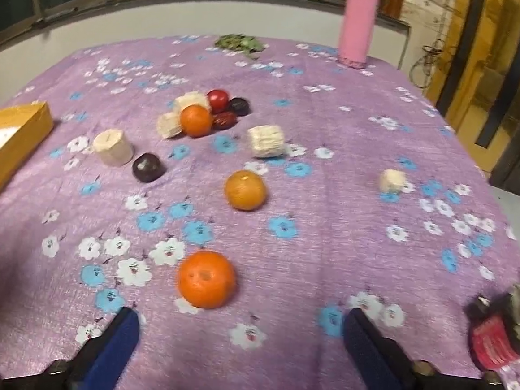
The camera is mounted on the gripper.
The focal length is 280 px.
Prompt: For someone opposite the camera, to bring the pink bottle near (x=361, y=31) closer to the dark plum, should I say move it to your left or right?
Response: right

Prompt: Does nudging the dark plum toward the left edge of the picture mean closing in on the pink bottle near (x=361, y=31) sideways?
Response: no

